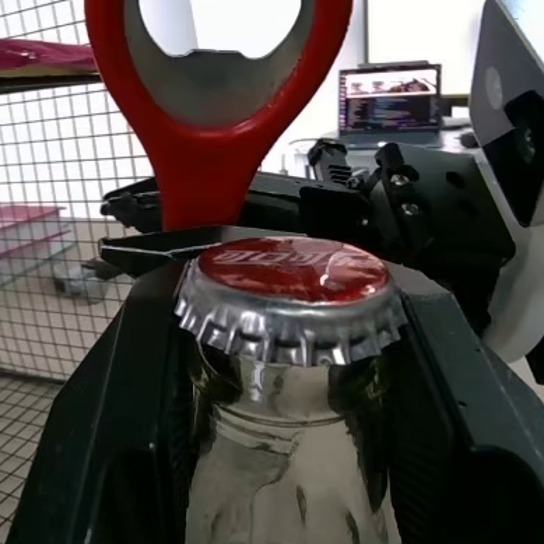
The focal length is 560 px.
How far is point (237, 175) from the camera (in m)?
0.10
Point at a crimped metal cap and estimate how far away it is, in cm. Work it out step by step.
Location: (295, 299)
Opposite edges: (178, 301), (399, 301)
Span in the image = 399 - 178 = 221 px
True span ≈ 2.8 cm
Distance from the camera = focal length · true span / span in the image = 560 · 2.8 / 221 = 7.1 cm
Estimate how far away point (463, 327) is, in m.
0.07
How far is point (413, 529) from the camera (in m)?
0.07
